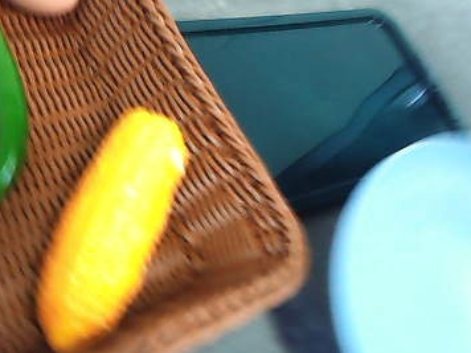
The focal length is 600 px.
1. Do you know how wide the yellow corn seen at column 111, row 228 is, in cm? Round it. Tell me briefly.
Looks like 5 cm.
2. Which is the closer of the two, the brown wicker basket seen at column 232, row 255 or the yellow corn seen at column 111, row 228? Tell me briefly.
Closer: the yellow corn
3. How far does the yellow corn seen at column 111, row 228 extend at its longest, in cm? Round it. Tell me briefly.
Roughly 13 cm.
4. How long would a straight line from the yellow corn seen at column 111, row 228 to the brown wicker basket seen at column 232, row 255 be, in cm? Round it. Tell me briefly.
That's roughly 8 cm.
